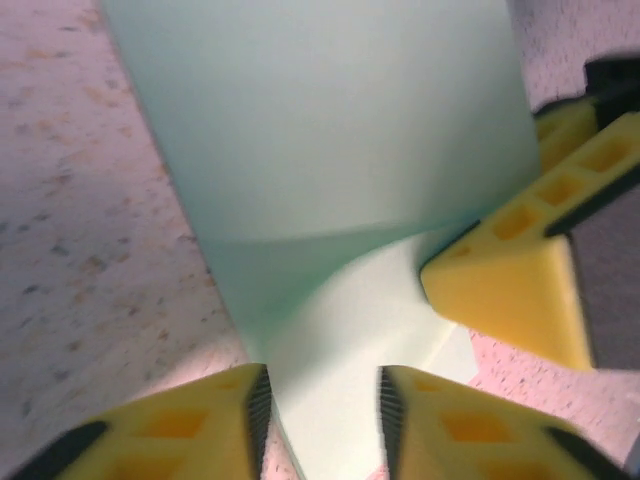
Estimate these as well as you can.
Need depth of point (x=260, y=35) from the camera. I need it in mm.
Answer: 115
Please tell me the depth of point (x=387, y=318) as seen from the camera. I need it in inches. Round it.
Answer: 6
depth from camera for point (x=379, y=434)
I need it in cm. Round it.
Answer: 15
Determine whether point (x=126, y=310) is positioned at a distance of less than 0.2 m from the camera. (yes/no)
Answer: Yes
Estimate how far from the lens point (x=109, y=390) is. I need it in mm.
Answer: 97
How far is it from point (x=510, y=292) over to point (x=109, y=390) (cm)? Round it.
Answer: 10
